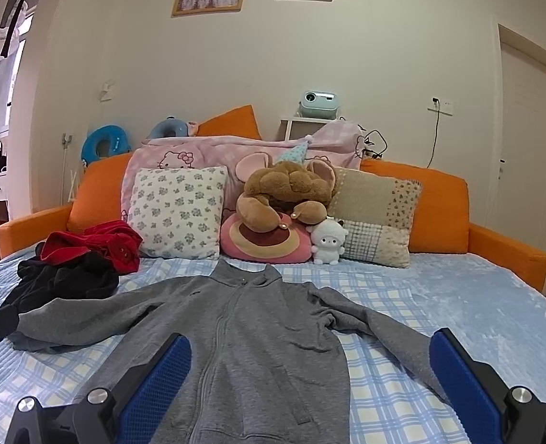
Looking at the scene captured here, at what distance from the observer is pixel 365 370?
43.6 centimetres

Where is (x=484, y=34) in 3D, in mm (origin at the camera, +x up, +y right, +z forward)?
(1338, 1359, 1297)

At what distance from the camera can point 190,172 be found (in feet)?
3.792

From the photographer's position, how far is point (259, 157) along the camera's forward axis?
1137 mm

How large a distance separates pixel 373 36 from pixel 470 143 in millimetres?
868

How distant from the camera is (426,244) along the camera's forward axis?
118.2 centimetres

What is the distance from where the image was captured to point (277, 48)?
1443 mm

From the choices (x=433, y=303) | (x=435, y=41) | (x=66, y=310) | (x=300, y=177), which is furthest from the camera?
(x=435, y=41)

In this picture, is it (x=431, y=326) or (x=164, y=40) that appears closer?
(x=431, y=326)

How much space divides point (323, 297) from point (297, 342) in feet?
0.531

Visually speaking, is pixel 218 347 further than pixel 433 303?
No

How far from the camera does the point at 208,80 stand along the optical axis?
1.494m

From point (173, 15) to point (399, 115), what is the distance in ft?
4.935

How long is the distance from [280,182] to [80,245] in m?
0.719

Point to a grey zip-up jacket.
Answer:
[245, 351]

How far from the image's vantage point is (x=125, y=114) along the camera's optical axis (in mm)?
1543

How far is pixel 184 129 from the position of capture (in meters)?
1.463

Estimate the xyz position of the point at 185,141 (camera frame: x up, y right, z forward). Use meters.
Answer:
(0.387, -0.428, 1.336)
